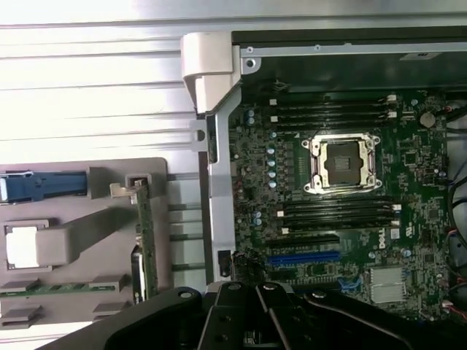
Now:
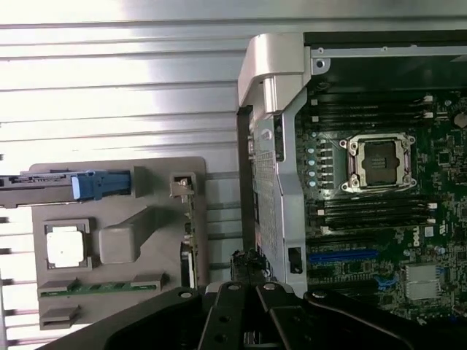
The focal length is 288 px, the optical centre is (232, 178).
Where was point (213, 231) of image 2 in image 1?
[175, 232]
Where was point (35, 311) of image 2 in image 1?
out of view
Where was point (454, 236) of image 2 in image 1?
[421, 238]
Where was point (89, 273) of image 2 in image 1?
[49, 273]
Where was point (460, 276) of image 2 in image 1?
[427, 279]
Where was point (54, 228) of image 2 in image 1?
[14, 229]
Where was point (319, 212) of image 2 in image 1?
[278, 213]
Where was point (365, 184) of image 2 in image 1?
[327, 185]
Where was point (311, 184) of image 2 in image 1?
[271, 185]
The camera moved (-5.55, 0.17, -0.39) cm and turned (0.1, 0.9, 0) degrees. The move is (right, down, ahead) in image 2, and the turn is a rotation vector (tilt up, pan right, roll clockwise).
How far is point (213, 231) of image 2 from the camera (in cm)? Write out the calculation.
Match in image 1: (175, 232)
Lens distortion: small
With the camera's turn undone = (175, 232) rotated by (-0.1, -0.9, 0) degrees = (170, 233)
Parallax in x = 170 − 213 = -43 px
Pixels from centre = 170 − 232 = -62 px
Depth = (focal length × move right − pixels from centre × move ahead) ÷ parallax = (288 × (-5.55) − (-62) × (-0.39)) ÷ (-43) = (-1598.4 − 24.18) ÷ (-43) = -1622.58 ÷ (-43) = 37.7 cm
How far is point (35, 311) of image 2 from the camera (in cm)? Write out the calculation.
Match in image 1: out of view, so can't triangulate
Estimated depth ≈ 36.7 cm
